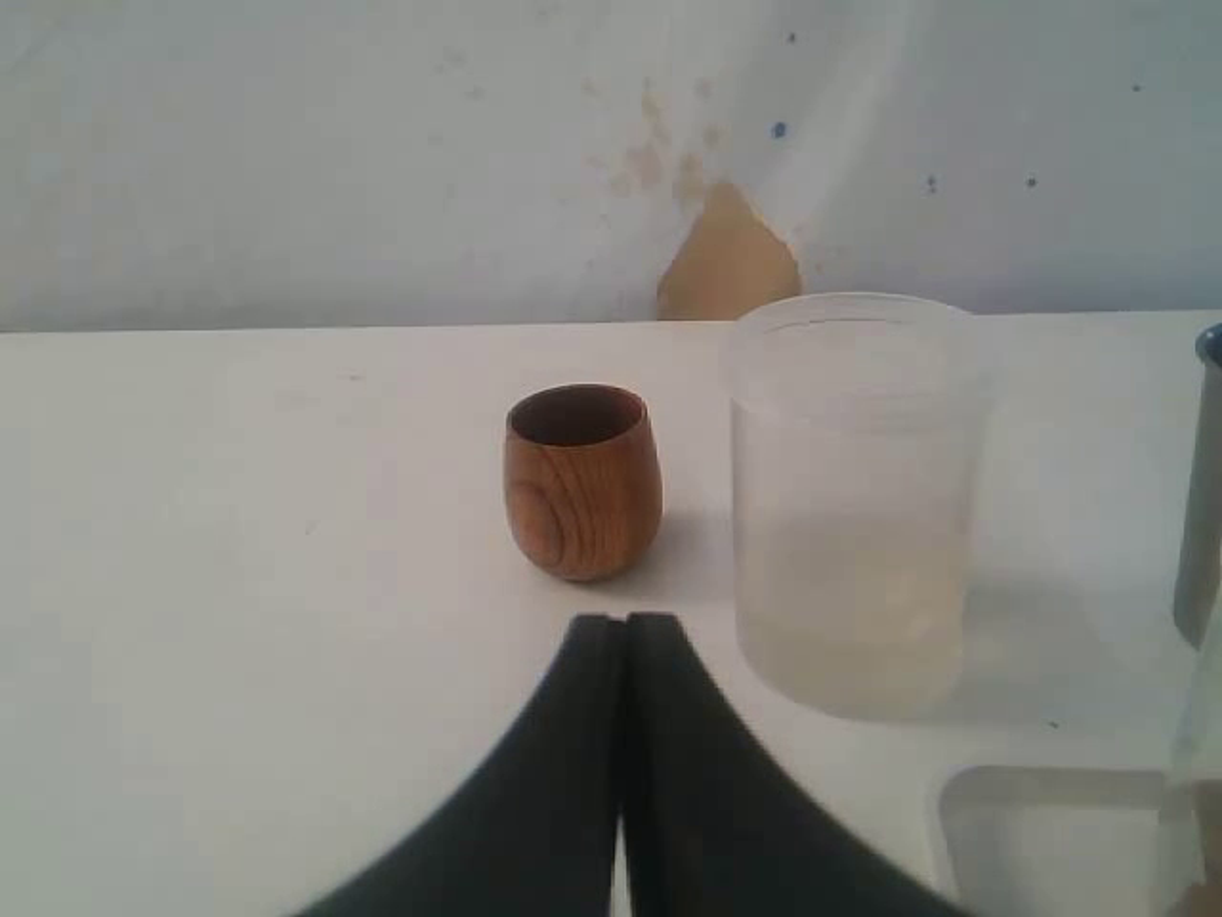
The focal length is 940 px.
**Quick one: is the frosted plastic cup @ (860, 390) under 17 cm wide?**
Yes

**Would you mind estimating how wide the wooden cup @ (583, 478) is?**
Something like 7.0 cm.

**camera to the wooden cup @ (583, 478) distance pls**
I'd say 40.4 cm.

